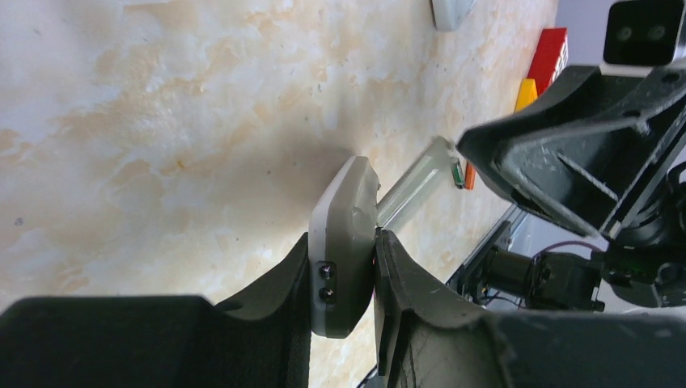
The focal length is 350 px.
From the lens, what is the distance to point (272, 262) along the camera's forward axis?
0.201 metres

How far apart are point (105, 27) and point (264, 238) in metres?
0.116

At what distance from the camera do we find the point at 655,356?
3.1 centimetres

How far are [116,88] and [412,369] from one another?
131 millimetres

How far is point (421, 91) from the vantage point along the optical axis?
28.7 cm

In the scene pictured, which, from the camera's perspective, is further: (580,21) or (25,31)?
(580,21)

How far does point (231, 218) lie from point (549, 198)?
163 mm

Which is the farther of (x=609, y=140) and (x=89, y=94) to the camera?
(x=609, y=140)

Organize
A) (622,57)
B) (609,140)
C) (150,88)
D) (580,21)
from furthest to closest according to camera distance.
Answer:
(580,21), (622,57), (609,140), (150,88)

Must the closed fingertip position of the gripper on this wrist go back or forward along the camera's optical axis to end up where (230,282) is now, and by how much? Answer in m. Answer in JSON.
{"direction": "forward", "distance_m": 0.032}

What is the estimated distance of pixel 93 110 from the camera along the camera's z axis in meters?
0.119

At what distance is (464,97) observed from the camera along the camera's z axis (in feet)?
1.171

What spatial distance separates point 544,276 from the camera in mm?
461

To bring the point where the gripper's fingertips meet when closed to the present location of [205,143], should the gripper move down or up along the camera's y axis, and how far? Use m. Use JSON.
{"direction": "up", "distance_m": 0.042}

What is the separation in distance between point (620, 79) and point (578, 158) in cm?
7.9

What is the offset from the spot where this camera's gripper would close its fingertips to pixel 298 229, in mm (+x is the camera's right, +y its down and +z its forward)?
(-30, 2, 62)

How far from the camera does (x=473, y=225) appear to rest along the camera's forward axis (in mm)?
473

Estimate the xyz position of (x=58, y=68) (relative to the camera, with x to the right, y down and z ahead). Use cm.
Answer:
(-9.2, -4.0, 10.9)

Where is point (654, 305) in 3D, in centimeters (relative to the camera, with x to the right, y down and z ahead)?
(24.0, 8.7, 27.1)

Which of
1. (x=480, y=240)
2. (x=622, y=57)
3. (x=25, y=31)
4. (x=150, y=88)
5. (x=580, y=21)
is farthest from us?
(x=580, y=21)

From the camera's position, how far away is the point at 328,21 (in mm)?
193

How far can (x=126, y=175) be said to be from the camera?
131 millimetres

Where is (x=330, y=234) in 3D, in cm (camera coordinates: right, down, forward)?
(-0.6, 1.3, 11.0)

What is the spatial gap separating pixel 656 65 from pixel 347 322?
252mm

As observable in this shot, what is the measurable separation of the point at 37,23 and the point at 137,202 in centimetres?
6.4

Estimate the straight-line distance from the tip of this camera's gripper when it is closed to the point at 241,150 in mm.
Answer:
68

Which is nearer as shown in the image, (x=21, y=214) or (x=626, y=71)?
(x=21, y=214)
